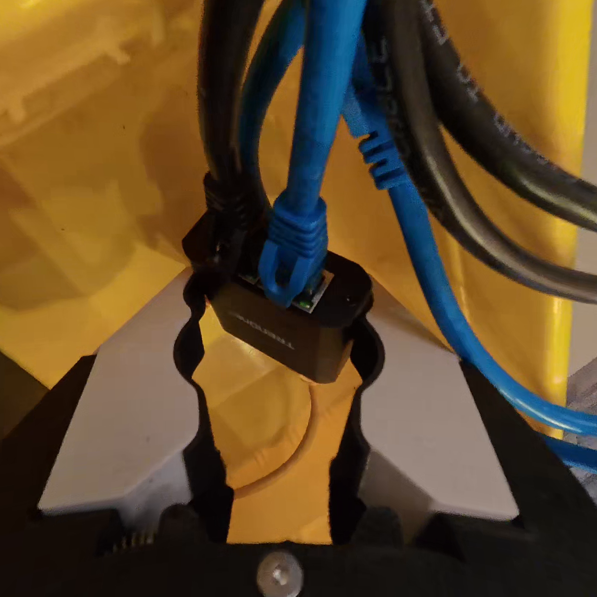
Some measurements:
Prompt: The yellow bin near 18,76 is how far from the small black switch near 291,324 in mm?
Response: Approx. 77 mm.

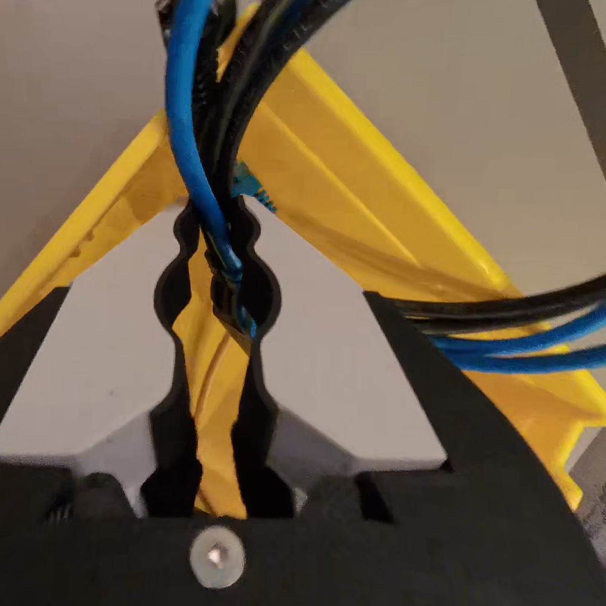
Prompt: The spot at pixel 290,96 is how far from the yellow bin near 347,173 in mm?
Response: Approx. 32 mm.

